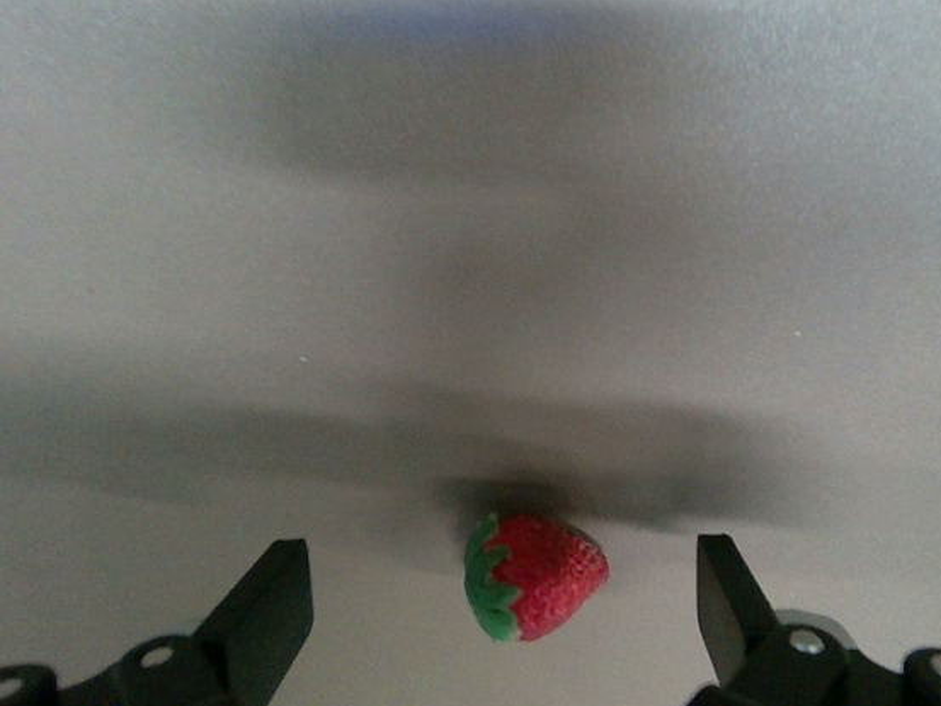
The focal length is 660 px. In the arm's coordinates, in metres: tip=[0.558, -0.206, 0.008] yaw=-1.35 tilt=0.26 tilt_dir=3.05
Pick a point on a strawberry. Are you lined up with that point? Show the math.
Strawberry: pixel (535, 569)
Spot straight below the gripper: (505, 551)
Gap right in the image ≈ 0.008 m
Gap up in the image ≈ 0.000 m
Image right, in the arm's axes = (cos(yaw), sin(yaw)) = (cos(-1.35), sin(-1.35)) = (0.219, -0.976)
Image up, in the arm's axes = (-sin(yaw), cos(yaw)) = (0.976, 0.219)
Move = gap right × image right + gap up × image up = 0.008 × (0.219, -0.976) + 0.000 × (0.976, 0.219) = (0.002, -0.008) m
Goal = tip + move = (0.558, -0.206) + (0.002, -0.008) = (0.560, -0.214) m
Distance to move = √(0.002² + (-0.008)²) = 0.008 m
Lined up (within 0.02 m)? 0.008 < 0.02, so yes
